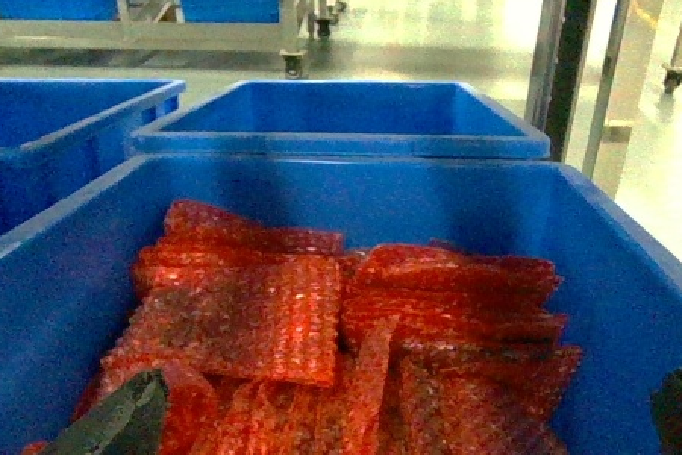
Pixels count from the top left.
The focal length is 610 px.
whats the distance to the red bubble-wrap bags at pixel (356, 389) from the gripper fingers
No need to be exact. About 10 inches
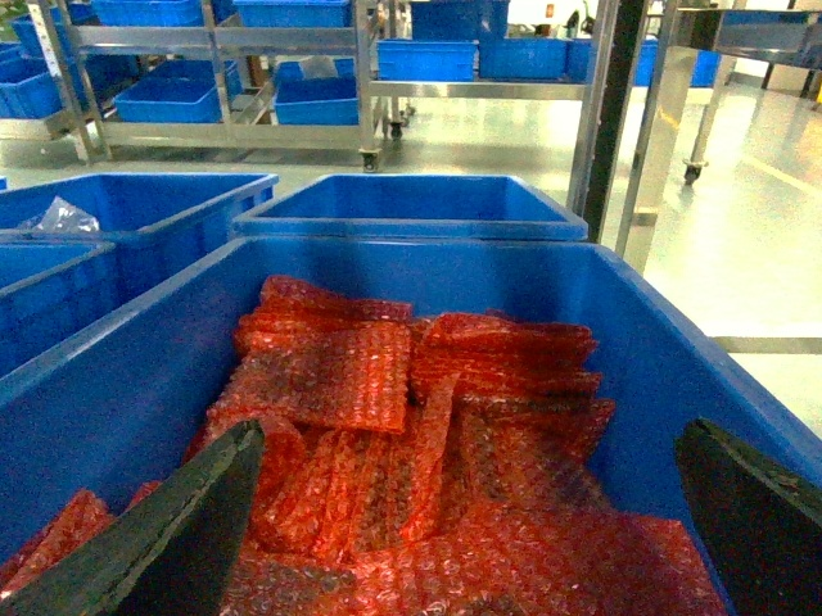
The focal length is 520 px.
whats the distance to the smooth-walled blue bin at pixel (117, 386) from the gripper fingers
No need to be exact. About 10 inches
